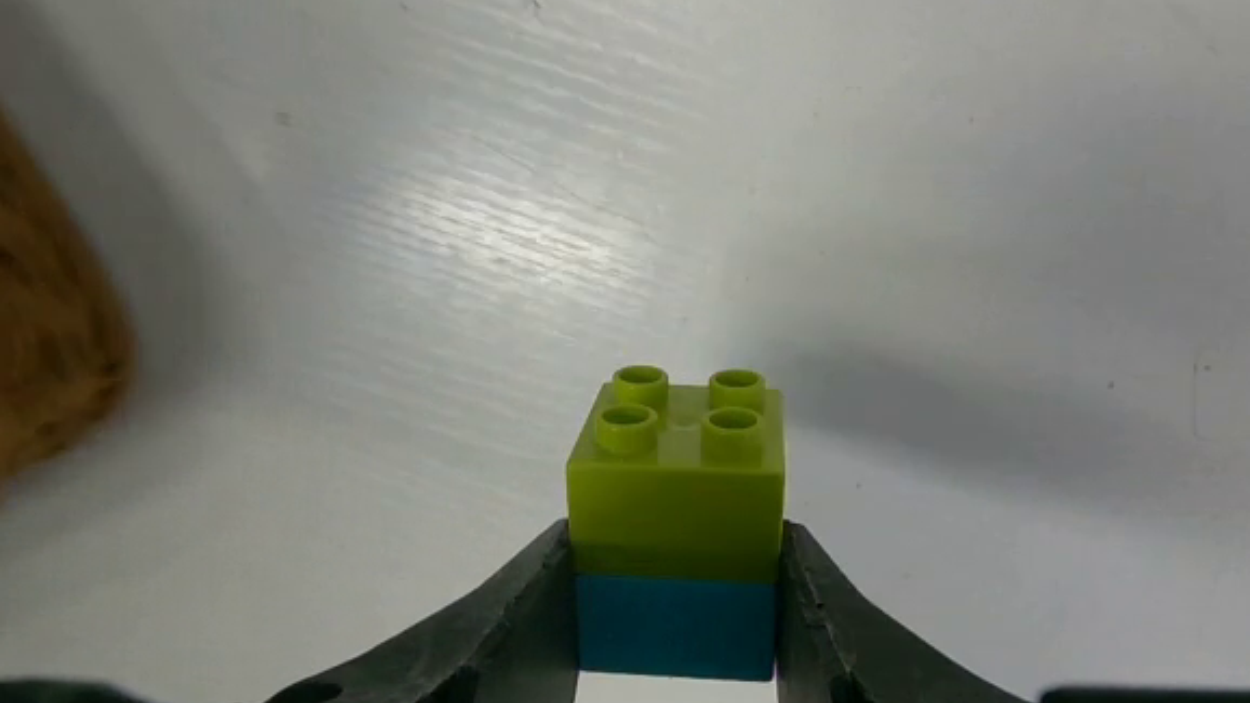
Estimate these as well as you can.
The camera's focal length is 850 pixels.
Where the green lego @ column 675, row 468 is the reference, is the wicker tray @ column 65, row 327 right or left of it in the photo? left
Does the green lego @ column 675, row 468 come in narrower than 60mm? yes
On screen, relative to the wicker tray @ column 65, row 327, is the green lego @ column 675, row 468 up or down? down
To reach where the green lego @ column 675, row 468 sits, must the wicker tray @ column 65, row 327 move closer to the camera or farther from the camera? closer
